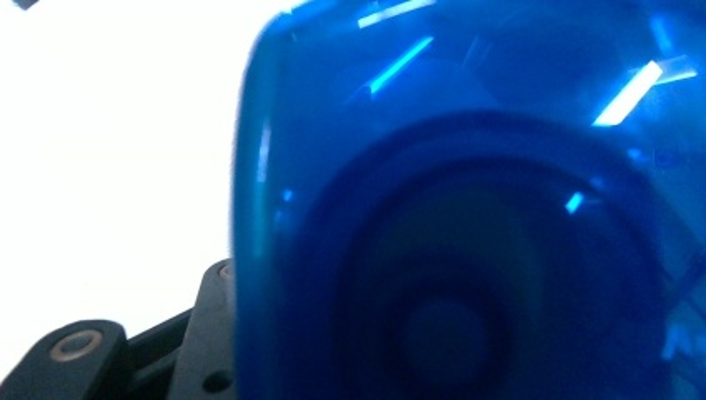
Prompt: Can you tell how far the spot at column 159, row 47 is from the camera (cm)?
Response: 26.6 centimeters

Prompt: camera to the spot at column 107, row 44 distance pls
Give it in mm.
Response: 268 millimeters

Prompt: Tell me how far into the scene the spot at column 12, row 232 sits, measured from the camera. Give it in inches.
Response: 9.2 inches

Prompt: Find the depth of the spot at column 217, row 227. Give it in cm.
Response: 23.3 centimeters

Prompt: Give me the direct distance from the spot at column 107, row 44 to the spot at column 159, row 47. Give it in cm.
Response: 4.0 centimeters

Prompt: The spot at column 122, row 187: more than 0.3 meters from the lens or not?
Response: no

